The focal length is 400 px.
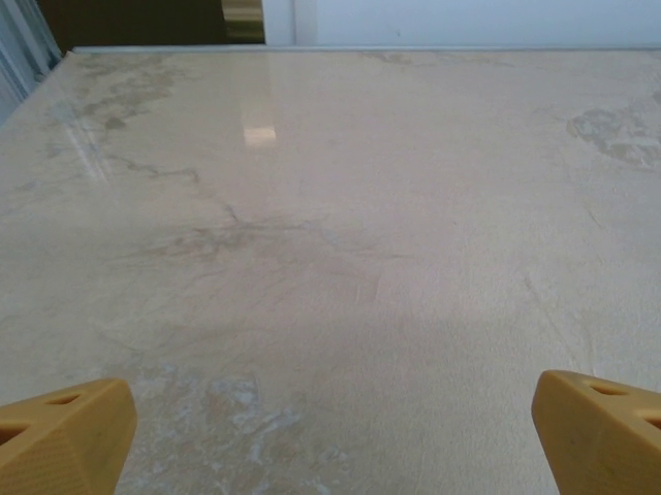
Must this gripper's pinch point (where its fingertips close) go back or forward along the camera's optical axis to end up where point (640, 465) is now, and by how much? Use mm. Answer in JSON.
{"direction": "back", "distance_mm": 30}

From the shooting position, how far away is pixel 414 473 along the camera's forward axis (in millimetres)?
155

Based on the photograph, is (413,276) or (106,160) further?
(106,160)

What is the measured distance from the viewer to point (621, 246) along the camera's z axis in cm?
23.2

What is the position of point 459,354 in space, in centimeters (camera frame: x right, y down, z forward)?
(6.2, 5.1, 18.8)

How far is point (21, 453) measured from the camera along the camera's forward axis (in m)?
0.06

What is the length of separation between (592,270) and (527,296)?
4.5 centimetres

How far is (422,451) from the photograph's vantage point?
0.16 m

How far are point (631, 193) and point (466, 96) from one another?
0.486 feet

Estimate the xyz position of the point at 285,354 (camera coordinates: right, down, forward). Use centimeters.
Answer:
(-1.9, 5.1, 18.9)

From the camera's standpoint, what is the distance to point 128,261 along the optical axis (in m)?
0.23

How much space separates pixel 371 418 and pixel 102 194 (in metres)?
0.22

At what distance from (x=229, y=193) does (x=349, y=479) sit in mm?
180

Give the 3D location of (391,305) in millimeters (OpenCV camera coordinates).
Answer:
(33, 31, 206)

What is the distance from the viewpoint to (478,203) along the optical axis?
256 millimetres

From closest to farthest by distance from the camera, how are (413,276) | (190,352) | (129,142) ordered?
(190,352) < (413,276) < (129,142)

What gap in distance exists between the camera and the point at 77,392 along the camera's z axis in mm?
83

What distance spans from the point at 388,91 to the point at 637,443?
1.085ft

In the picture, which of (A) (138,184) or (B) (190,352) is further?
(A) (138,184)

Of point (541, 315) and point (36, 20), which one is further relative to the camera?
point (36, 20)

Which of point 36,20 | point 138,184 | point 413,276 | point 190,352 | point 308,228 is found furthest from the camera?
point 36,20

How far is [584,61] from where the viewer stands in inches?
15.29

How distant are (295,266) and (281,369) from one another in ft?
0.20

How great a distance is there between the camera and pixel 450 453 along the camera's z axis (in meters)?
0.16

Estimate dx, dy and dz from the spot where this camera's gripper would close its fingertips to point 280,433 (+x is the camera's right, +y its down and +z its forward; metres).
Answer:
(-0.020, 0.044, 0.072)

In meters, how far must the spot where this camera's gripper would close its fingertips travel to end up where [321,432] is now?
0.08

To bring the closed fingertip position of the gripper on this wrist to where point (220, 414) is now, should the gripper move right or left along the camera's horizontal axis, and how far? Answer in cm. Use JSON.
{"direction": "left", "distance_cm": 4.6}
